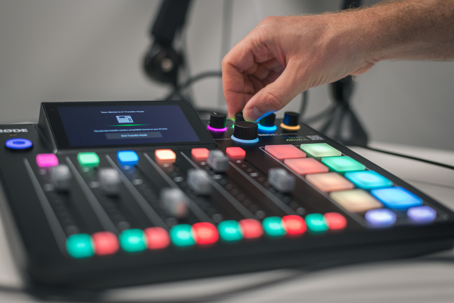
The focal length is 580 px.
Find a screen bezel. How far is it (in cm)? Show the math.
Position in the image: (65, 140)
Endpoints: (47, 120), (204, 125)
Size in the image = √((204 − 47)² + (125 − 120)²) = 157 px
Actual size ≈ 13.9 cm
Depth = focal length × actual size ÷ size in the image = 580 × 13.9 ÷ 157 = 51.4 cm
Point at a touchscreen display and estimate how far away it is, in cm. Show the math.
Position in the image: (126, 125)
Endpoints: (62, 122), (193, 129)
Size in the image = √((193 − 62)² + (129 − 122)²) = 131 px
Actual size ≈ 11.7 cm
Depth = focal length × actual size ÷ size in the image = 580 × 11.7 ÷ 131 = 51.8 cm
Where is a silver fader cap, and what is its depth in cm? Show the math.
Position in the image: (174, 202)
Endpoints: (164, 188), (184, 216)
Size in the image = √((184 − 164)² + (216 − 188)²) = 34 px
Actual size ≈ 2.4 cm
Depth = focal length × actual size ÷ size in the image = 580 × 2.4 ÷ 34 = 40.9 cm
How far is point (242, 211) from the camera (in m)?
0.420
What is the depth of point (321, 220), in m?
0.418
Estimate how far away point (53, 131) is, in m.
0.492
